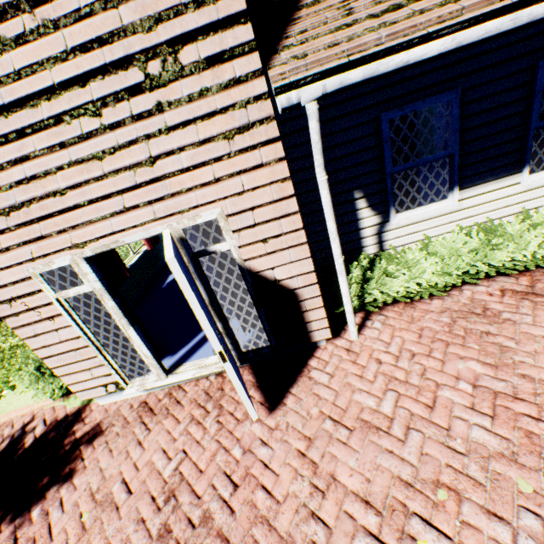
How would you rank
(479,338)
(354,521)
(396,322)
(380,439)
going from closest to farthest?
(354,521) → (380,439) → (479,338) → (396,322)

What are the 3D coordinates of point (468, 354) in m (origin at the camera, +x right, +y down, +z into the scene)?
(2.38, 1.00, 3.29)

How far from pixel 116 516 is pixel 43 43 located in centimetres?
471

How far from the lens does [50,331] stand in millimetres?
3740

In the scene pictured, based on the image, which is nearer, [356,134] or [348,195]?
[356,134]

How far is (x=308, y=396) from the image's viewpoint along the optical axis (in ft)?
11.5

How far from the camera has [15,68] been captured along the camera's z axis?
7.83ft

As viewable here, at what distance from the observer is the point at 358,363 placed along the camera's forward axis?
145 inches

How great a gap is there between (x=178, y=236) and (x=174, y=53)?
1.71 m

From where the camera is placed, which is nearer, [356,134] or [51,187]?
[51,187]

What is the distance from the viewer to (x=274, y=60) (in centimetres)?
254

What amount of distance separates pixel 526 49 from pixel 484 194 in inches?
70.2

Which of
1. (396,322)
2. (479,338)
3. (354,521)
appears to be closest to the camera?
(354,521)

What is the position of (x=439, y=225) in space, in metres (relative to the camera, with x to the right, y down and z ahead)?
(2.73, -0.76, 4.45)

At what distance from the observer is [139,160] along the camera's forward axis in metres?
2.77

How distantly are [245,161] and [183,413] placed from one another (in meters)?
3.51

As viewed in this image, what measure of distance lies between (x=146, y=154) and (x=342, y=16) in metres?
2.29

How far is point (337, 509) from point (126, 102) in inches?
165

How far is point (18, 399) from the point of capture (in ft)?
19.0

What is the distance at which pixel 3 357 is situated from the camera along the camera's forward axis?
8.21 metres

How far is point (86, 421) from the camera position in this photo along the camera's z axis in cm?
445

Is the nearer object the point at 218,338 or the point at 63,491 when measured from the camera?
the point at 218,338

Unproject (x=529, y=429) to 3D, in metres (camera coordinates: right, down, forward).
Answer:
(2.36, 1.45, 2.50)
